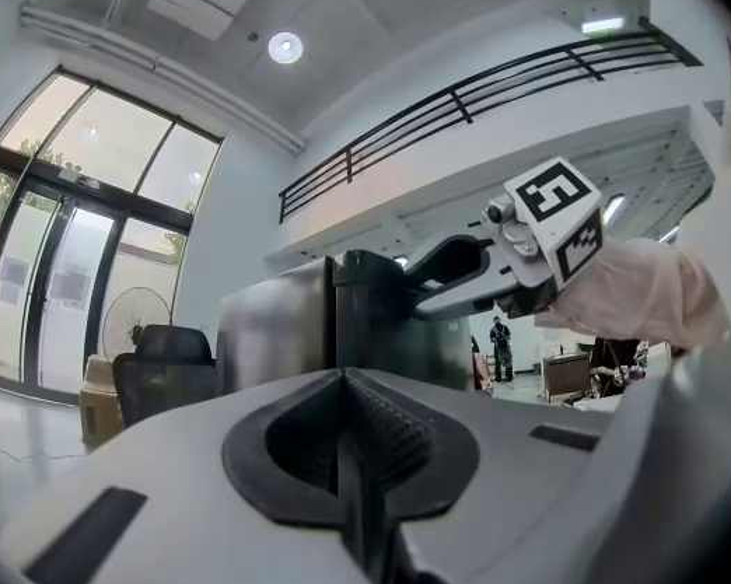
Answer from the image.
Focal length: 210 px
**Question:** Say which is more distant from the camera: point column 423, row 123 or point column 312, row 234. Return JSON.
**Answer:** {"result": "point column 312, row 234"}

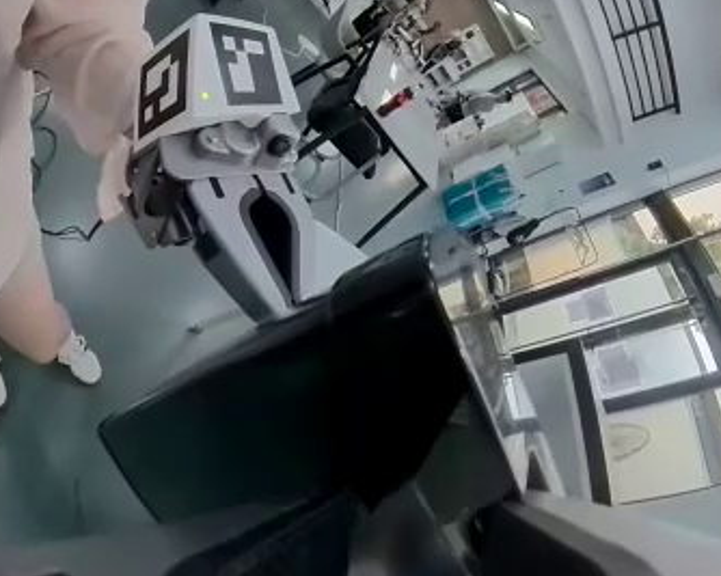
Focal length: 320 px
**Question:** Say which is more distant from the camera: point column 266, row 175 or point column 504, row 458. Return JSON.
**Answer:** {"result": "point column 266, row 175"}

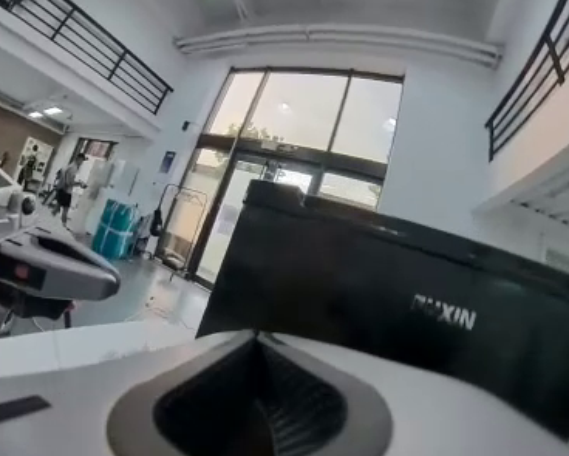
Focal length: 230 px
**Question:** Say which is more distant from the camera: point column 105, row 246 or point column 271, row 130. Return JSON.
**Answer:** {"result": "point column 271, row 130"}

